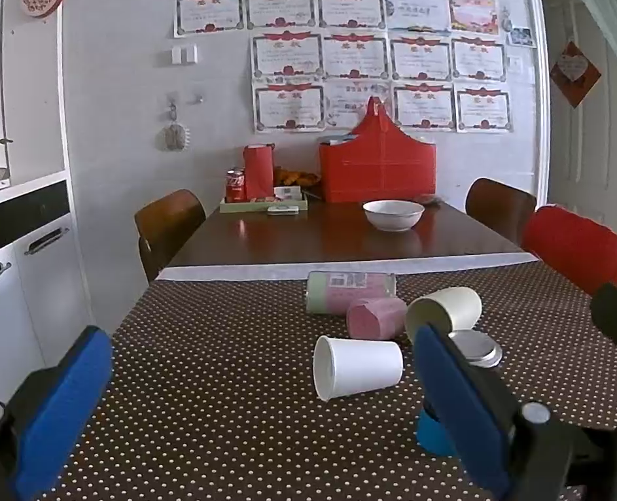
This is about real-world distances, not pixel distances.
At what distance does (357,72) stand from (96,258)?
1376 millimetres

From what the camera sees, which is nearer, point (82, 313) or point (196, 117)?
point (196, 117)

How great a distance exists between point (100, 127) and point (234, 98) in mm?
584

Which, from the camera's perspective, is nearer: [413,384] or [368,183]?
[413,384]

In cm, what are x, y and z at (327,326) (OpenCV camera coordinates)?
(3.0, 11.3, 59.9)

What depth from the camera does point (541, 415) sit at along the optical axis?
0.071 meters

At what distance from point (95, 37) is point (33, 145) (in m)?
0.552

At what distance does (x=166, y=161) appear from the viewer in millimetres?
1519

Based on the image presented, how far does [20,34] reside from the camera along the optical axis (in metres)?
1.246

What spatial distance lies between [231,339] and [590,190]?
2.504 metres

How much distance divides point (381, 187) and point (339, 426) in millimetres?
1100

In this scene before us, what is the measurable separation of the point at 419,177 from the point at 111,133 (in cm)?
122.6

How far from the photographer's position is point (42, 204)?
4.303ft

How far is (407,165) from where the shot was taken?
4.507ft

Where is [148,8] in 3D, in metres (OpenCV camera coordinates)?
(-0.621, -0.969, 1.312)

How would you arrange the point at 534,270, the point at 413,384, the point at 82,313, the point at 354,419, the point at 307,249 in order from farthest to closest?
1. the point at 82,313
2. the point at 307,249
3. the point at 534,270
4. the point at 413,384
5. the point at 354,419

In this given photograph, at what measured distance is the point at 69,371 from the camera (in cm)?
8.1

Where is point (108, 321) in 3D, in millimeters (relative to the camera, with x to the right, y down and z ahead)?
(-940, 354, 1731)

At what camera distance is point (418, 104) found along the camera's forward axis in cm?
150.5

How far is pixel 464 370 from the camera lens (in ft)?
0.297

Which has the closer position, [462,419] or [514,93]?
[462,419]

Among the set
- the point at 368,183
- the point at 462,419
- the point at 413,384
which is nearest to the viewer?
the point at 462,419

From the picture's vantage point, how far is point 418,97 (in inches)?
58.91
